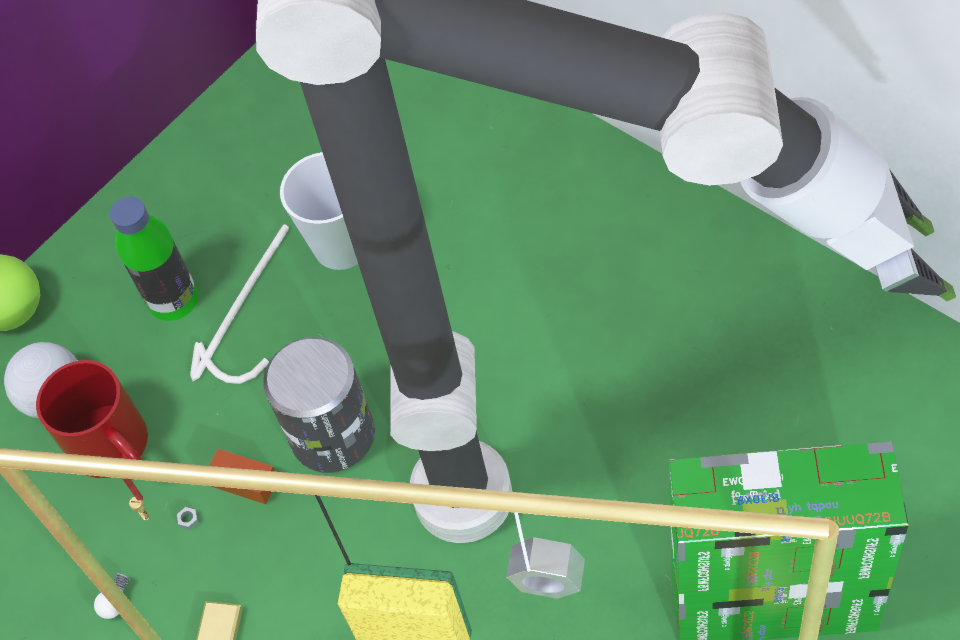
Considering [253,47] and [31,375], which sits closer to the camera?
[31,375]

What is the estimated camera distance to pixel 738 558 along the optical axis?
3.657 feet

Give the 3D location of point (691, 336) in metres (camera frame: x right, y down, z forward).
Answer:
(0.183, 0.014, 1.403)

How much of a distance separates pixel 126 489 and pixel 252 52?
0.48 m

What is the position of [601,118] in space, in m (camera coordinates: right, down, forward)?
(0.115, -0.191, 1.533)

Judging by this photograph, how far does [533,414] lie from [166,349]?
340 mm

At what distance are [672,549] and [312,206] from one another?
1.564ft

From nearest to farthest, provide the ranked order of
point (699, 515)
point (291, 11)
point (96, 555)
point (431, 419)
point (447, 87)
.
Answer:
point (291, 11), point (699, 515), point (431, 419), point (96, 555), point (447, 87)

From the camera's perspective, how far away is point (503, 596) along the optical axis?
130.0 cm

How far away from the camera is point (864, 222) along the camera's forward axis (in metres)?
0.94

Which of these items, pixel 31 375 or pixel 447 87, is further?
pixel 447 87

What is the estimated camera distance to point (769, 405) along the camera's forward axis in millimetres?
1361

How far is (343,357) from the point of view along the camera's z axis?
4.272 feet

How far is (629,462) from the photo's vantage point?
1.35 m

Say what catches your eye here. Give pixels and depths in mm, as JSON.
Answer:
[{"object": "nut", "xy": [546, 568], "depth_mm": 936}, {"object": "can", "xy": [319, 404], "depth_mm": 1282}]

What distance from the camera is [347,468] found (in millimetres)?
1369

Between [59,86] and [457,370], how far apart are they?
716 mm

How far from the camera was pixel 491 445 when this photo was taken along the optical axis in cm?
137.0
